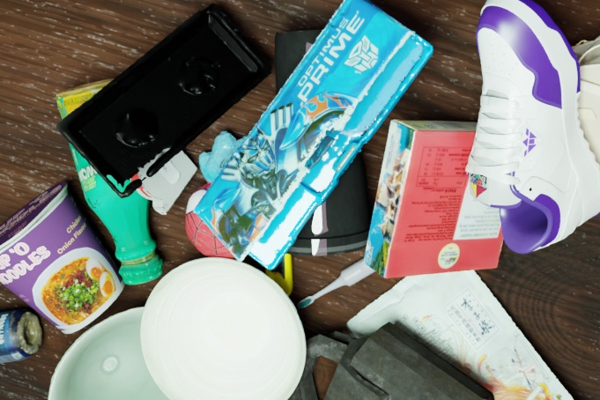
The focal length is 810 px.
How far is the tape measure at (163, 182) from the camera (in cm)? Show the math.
Edges: (144, 198), (188, 156)
True size parallel to the image plane ≈ 6.1 cm
Size in the image = √((188 - 144)² + (198 - 156)²) = 61 px
Depth = focal length · true size / size in the image = 810 · 6.1 / 61 = 81.0 cm
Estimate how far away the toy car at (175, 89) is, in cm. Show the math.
Edges: (89, 162), (242, 36)
True size parallel to the image plane ≈ 19.1 cm
Size in the image = √((242 - 89)² + (162 - 36)²) = 198 px
Depth = focal length · true size / size in the image = 810 · 19.1 / 198 = 78.1 cm
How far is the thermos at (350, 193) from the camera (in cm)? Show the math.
Edges: (311, 30), (331, 255)
True size parallel to the image plane ≈ 21.9 cm
Size in the image = √((331 - 311)² + (255 - 30)²) = 226 px
Depth = focal length · true size / size in the image = 810 · 21.9 / 226 = 78.5 cm
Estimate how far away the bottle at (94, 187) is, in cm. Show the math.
Edges: (78, 86), (144, 284)
True size parallel to the image plane ≈ 21.4 cm
Size in the image = √((144 - 78)² + (284 - 86)²) = 209 px
Depth = focal length · true size / size in the image = 810 · 21.4 / 209 = 82.9 cm
